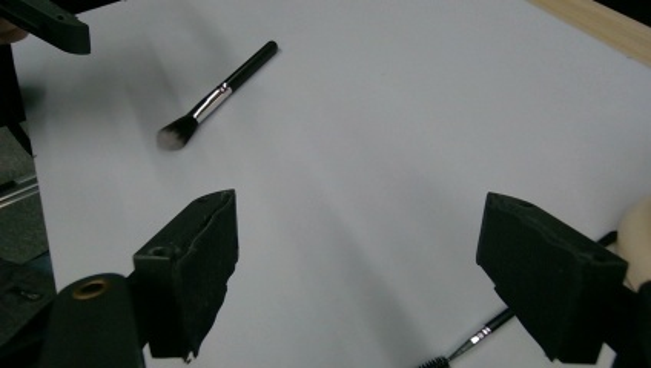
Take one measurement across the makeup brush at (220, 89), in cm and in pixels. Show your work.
Actual size: about 14.8 cm
Endpoints: (162, 148), (269, 41)
Size in pixels = sqrt((269 - 162)^2 + (148 - 41)^2) = 151 px
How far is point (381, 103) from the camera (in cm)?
29.2
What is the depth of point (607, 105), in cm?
27.2
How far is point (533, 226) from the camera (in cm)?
7.9
